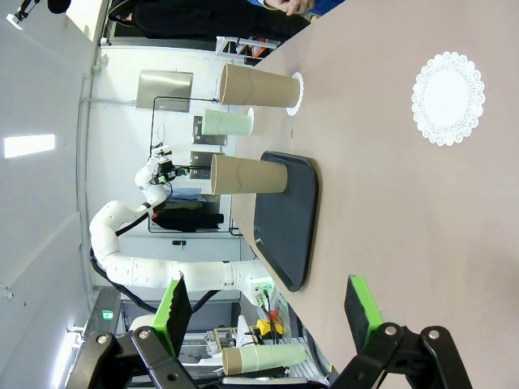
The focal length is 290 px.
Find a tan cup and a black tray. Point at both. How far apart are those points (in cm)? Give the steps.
Tan cup: pixel (244, 85), depth ≈ 53.3 cm
Black tray: pixel (284, 215), depth ≈ 63.7 cm
Difference across the image ≈ 26.5 cm
Depth difference = 63.7 − 53.3 = 10.4 cm
Distance = √(difference across the image² + depth difference²) = √(26.5² + 10.4²) = 28.5 cm
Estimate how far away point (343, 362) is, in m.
0.387
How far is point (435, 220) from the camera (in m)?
0.258
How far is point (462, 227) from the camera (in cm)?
22.4
